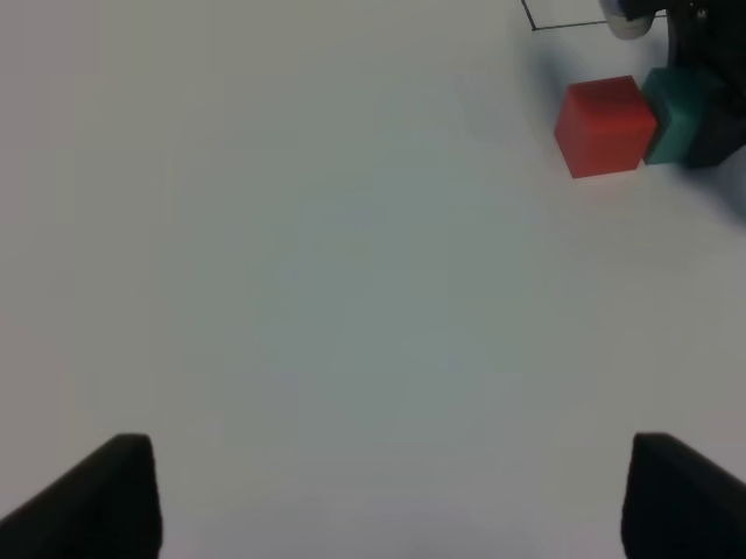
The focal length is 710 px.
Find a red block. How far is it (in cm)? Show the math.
Pixel: (607, 125)
Edge pixels: (555, 134), (655, 119)
Apparent size = √((655 - 555)² + (134 - 119)²) = 101 px
Real size ≈ 5.8 cm
Depth = focal length × real size / apparent size = 710 × 5.8 / 101 = 40.8 cm
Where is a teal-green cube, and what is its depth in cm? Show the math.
Pixel: (674, 92)
Edge pixels: (679, 68), (679, 161)
Apparent size = 161 - 68 = 93 px
Real size ≈ 5.3 cm
Depth = focal length × real size / apparent size = 710 × 5.3 / 93 = 40.5 cm
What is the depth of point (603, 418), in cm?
33.4
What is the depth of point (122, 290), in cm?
37.7
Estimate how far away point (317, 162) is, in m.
0.425
